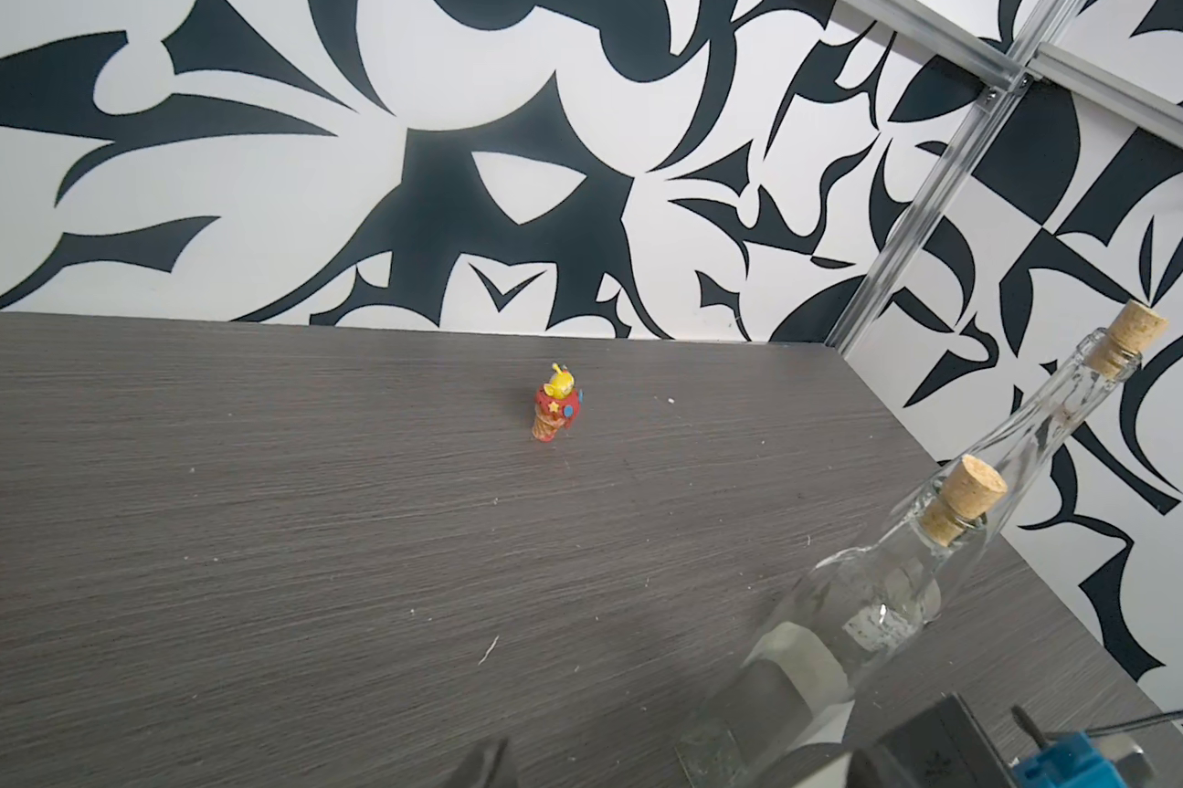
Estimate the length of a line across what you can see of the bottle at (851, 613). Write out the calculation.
Actual span: about 36.5 cm
Endpoints: (687, 776), (1155, 314)
Span in the image = sqrt((1155 - 687)^2 + (776 - 314)^2) = 658 px
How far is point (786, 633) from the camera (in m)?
0.320
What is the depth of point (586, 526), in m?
0.523
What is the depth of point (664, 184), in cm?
67.9
